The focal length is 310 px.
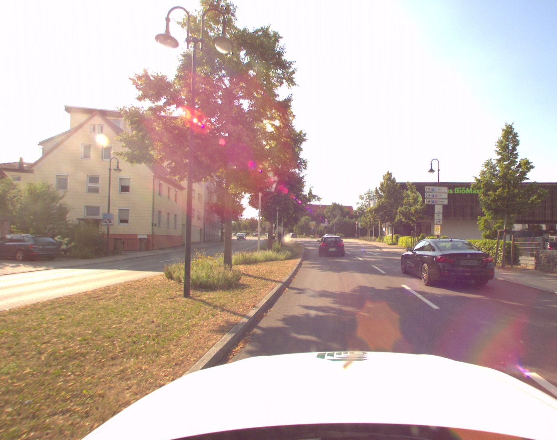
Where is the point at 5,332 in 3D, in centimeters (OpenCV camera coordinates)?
(-376, 160, 522)

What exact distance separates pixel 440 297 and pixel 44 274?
15.7 meters

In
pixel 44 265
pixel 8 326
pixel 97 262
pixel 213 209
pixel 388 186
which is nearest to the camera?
pixel 8 326

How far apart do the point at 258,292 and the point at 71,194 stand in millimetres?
29531

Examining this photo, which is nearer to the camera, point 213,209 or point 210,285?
point 210,285

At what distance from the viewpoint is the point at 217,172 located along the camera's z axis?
10.4 meters

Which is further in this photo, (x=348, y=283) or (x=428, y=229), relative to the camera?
(x=428, y=229)

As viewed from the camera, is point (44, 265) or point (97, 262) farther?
point (97, 262)

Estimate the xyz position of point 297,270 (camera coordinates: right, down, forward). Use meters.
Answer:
(0.90, 2.13, 13.41)

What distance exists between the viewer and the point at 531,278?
338 inches

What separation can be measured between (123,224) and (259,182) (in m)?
24.9

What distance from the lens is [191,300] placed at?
7.31 meters

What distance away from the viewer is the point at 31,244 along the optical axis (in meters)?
19.9

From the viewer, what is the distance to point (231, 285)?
29.8 feet

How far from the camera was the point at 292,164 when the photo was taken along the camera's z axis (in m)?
13.8

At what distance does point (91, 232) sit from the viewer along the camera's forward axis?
2372cm

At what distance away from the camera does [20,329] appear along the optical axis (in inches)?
211

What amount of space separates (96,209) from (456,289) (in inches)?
1258

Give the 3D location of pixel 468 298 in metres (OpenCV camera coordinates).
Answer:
(4.38, 1.78, 6.46)

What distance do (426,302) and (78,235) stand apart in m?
23.9

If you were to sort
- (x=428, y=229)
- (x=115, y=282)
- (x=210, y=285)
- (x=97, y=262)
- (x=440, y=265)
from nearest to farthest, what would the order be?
(x=440, y=265), (x=210, y=285), (x=115, y=282), (x=97, y=262), (x=428, y=229)

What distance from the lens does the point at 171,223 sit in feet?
121

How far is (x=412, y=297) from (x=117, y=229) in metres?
30.0
